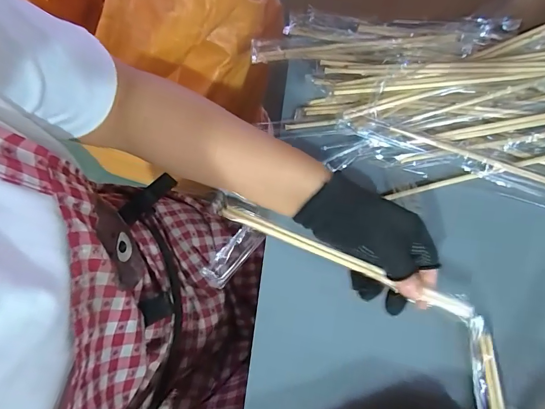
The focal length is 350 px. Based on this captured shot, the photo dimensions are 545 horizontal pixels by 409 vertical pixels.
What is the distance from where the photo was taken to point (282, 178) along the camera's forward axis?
29.9 centimetres

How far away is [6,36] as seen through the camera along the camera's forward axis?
208mm

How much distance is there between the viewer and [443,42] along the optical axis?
1.331 ft

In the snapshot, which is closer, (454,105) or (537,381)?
(537,381)

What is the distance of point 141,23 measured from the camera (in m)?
0.43

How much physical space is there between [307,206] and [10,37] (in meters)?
0.23

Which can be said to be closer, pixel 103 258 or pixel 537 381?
pixel 103 258

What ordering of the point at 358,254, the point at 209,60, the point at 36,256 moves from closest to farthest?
the point at 36,256 → the point at 358,254 → the point at 209,60

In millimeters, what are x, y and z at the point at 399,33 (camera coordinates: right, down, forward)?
(151, -203, 416)

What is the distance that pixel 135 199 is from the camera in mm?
467

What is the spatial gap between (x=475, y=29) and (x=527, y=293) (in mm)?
300

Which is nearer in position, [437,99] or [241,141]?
[241,141]

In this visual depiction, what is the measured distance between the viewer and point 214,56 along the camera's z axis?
0.53 metres

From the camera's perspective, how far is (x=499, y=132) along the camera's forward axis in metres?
0.38

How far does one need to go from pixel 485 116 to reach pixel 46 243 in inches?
17.15

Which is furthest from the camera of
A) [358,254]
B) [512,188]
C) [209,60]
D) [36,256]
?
[209,60]

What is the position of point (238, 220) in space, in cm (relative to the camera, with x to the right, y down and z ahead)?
(-3.2, 1.5, 32.7)

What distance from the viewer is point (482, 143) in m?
0.38

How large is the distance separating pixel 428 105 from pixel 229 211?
0.26m

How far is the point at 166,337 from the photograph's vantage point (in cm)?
37.6

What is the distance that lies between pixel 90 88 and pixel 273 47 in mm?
257

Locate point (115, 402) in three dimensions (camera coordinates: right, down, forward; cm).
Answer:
(-12.7, 16.0, 28.3)

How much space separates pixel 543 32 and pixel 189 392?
0.57 m
